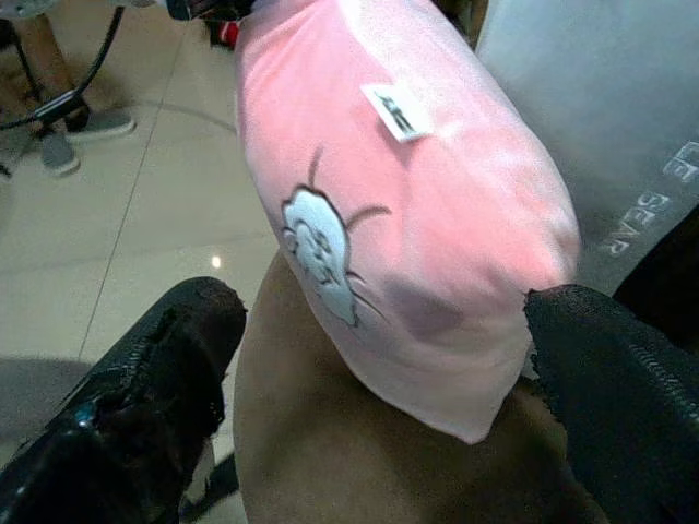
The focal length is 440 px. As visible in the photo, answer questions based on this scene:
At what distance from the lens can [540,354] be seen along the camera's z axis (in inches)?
3.79

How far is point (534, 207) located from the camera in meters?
0.144

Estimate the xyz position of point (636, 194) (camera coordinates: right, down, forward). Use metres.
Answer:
(0.231, -0.051, 0.352)

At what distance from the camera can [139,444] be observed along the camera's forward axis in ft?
0.208

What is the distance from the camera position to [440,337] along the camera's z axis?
188 mm

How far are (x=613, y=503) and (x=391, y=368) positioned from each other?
175 mm

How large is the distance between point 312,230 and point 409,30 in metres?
0.102

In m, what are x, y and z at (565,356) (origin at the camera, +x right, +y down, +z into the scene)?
(0.043, 0.019, 0.086)

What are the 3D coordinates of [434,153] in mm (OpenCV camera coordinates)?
(32, -39, 163)

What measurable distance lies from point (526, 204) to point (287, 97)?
14.8 cm

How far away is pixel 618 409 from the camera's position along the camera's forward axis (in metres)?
0.070

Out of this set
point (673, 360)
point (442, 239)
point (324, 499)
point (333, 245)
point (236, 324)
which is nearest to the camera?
point (673, 360)

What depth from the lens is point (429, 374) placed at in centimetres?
22.5

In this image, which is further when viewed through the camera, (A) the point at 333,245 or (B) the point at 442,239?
(A) the point at 333,245

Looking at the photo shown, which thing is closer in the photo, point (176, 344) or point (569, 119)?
point (176, 344)

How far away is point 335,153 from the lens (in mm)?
193

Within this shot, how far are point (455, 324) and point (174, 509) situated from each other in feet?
0.410

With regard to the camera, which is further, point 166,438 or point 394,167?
point 394,167

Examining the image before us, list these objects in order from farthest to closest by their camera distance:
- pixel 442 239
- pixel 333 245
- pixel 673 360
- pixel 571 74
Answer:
pixel 571 74, pixel 333 245, pixel 442 239, pixel 673 360

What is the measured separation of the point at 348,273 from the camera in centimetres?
20.7

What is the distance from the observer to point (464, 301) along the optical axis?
0.511 feet

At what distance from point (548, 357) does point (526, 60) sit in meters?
0.343

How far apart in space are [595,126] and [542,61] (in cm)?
6.8
